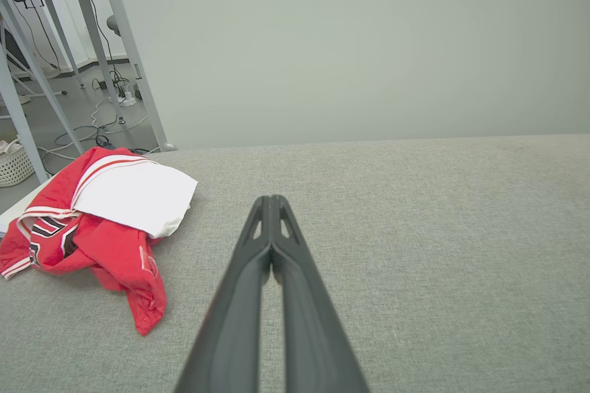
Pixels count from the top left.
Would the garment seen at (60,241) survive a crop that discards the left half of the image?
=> no
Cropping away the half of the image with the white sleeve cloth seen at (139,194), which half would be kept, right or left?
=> right
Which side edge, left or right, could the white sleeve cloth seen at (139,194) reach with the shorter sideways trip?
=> left
